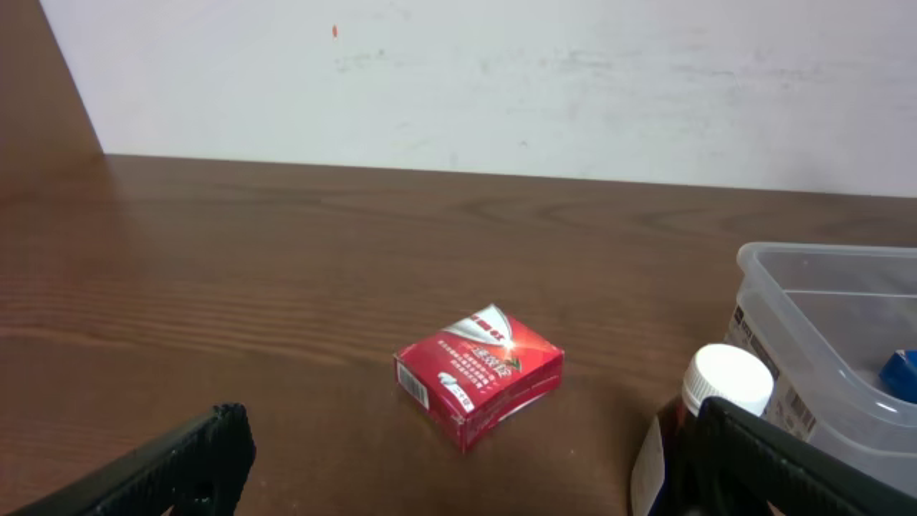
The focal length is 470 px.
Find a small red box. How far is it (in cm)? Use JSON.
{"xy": [479, 370], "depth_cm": 28.0}
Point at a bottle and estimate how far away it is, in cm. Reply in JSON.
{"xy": [727, 373], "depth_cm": 18.3}
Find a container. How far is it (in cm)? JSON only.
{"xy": [826, 294], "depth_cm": 29.9}
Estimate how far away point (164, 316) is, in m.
0.371
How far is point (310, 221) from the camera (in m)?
0.507
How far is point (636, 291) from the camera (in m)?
0.412
